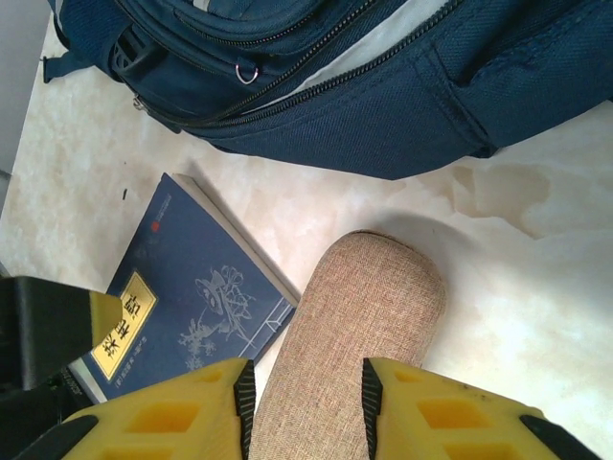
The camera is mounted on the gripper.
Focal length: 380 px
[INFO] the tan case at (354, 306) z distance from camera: 0.170 metres
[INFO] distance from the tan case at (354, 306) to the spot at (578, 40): 0.121 metres
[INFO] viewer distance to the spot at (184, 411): 0.071 metres
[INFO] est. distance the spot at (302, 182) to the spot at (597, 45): 0.145 metres
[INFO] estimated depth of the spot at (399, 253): 0.164 metres
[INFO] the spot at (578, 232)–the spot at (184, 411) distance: 0.152 metres
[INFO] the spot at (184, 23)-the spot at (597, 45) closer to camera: the spot at (597, 45)
